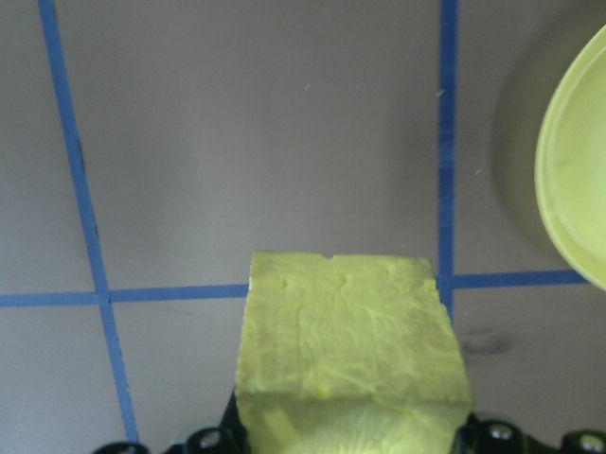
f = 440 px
depth reading for the yellow block near (350, 349)	12.0 centimeters
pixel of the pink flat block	can't see any pink flat block
